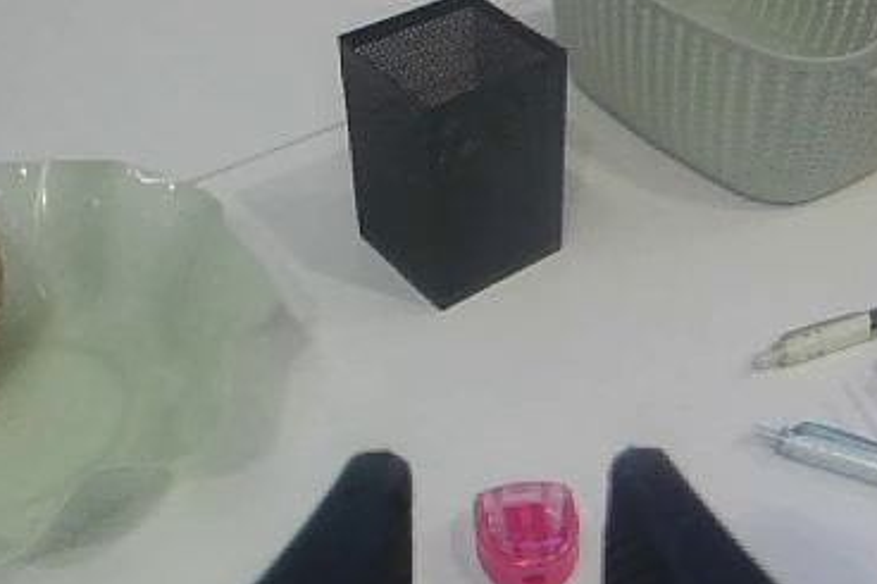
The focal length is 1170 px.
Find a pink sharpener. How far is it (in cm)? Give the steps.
Position in the image: (527, 537)
Endpoints: (475, 541), (577, 541)
Size in pixels = 577 - 475 = 102 px
True size ~ 3.6 cm
Depth = focal length * true size / size in pixels = 1170 * 3.6 / 102 = 41.3 cm
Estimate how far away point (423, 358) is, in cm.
50.3
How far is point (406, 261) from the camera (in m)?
0.534
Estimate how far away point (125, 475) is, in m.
0.425
